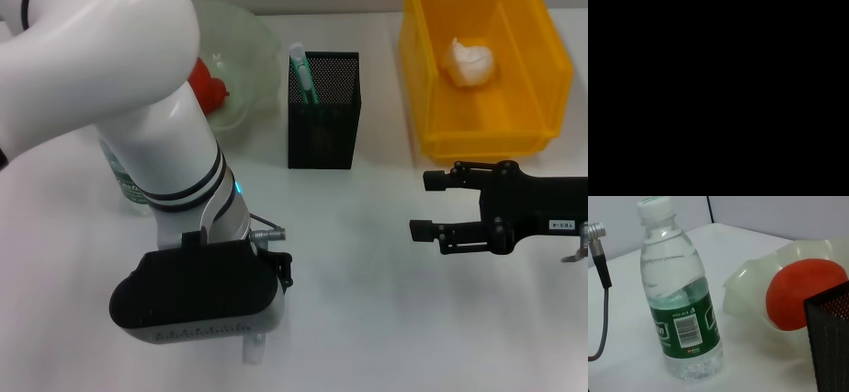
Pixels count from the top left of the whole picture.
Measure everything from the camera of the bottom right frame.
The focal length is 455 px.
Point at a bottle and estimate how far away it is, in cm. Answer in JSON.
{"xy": [681, 313], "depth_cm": 41.2}
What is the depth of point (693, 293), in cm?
41.0
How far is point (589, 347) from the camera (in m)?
0.574
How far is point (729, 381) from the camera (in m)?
0.430
